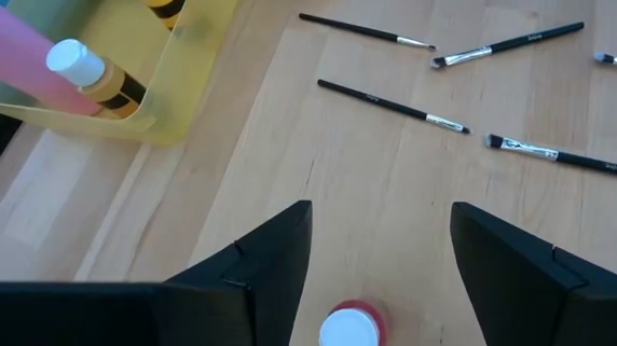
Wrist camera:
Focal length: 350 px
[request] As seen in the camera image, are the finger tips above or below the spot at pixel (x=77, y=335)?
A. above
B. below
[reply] A
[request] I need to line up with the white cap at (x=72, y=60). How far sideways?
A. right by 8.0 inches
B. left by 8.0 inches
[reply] B
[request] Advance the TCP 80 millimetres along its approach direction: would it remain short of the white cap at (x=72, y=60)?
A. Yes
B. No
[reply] A
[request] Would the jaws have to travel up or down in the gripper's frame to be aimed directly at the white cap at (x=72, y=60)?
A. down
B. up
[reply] B
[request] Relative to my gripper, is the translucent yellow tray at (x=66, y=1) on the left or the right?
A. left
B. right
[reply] A
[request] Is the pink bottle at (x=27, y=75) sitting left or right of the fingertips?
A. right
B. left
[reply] B
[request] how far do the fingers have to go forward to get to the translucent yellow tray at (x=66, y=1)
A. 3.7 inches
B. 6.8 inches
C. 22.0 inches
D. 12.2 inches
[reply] D
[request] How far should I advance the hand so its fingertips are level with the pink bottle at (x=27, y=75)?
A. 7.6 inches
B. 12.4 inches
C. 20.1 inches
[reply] A
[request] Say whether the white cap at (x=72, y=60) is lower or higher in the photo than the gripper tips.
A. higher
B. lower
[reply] A
